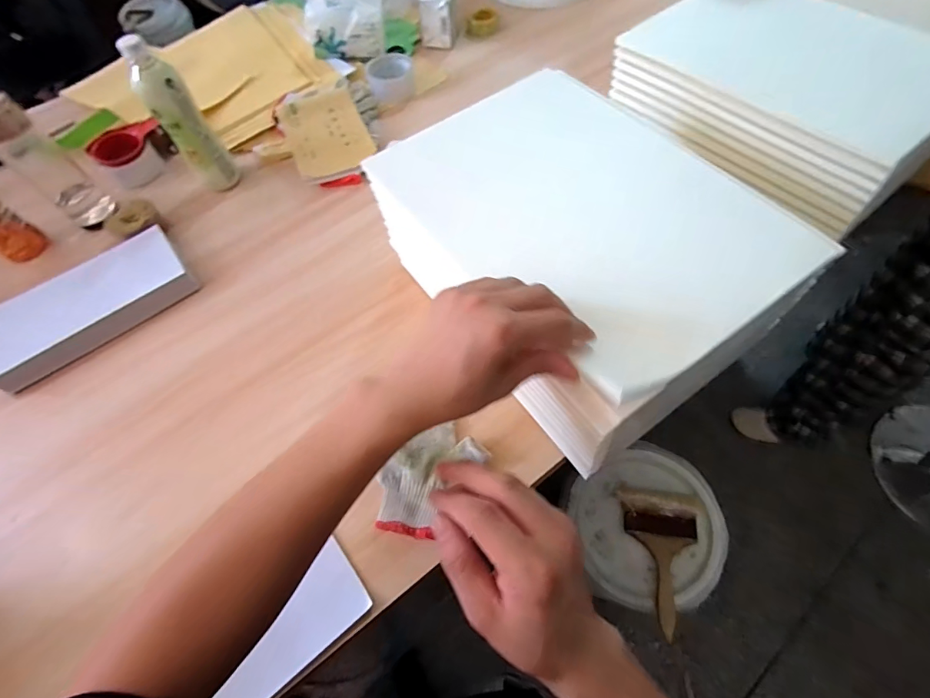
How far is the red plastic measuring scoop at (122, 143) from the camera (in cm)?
73.1
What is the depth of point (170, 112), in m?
0.60
